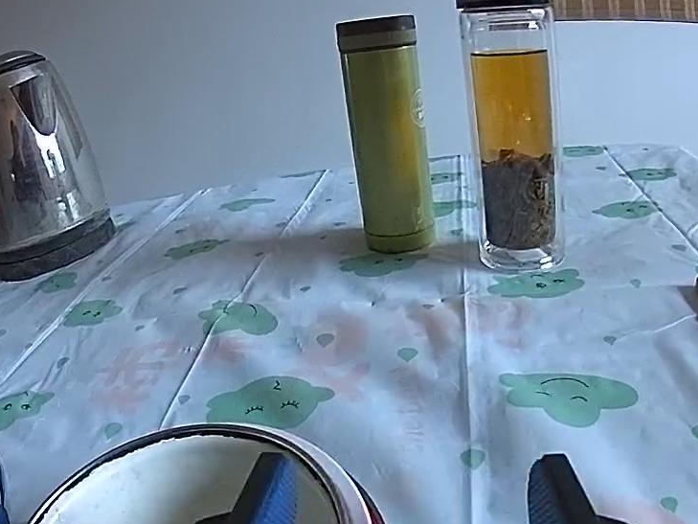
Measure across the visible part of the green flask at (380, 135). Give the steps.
Actual size ~ 5.7 cm
Endpoints: (350, 139), (424, 131)
Size in the image = sqrt((424 - 350)**2 + (139 - 131)**2) = 74 px
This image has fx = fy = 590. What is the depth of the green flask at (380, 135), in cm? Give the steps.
Distance from the camera = focal length * actual size / size in the image = 590 * 5.7 / 74 = 45.4 cm
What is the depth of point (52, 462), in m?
0.28
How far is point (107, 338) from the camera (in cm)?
39.5
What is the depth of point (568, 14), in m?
1.55
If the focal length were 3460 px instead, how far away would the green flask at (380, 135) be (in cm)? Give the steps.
Distance from the camera = focal length * actual size / size in the image = 3460 * 5.7 / 74 = 266.5 cm
